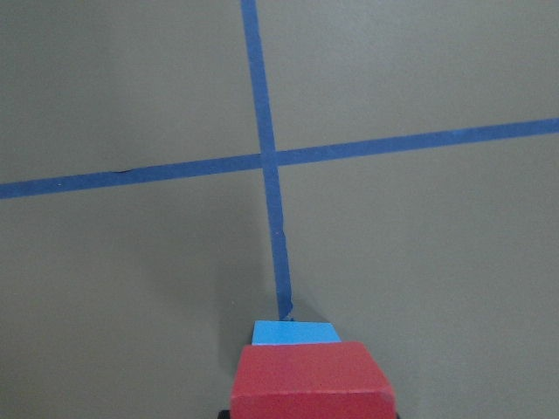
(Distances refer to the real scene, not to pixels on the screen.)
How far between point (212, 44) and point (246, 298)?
0.17m

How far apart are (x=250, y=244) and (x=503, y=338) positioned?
177 millimetres

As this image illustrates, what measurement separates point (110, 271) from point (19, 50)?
15.7 centimetres

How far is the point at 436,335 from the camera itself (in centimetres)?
26.5

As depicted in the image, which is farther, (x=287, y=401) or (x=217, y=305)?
(x=217, y=305)

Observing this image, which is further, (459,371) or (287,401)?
(459,371)

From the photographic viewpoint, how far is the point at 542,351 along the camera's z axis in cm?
26.6

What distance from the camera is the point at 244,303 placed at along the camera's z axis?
0.26 m

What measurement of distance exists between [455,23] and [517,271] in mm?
168

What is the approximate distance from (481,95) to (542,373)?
18.8 cm

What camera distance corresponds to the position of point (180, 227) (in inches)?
10.37

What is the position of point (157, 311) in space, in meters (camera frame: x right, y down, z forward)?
(-0.079, 0.065, 0.263)

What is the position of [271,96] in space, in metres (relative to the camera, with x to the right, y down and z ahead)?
(-0.005, -0.075, 0.265)

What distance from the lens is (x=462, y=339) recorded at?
10.45 inches

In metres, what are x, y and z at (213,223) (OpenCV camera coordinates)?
(-0.043, 0.008, 0.264)

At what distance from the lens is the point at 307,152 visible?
0.27 metres

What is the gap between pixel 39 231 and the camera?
0.861 feet

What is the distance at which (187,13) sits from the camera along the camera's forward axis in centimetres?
26.4

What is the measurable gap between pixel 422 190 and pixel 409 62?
8.5 cm

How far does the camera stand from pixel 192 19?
264 millimetres
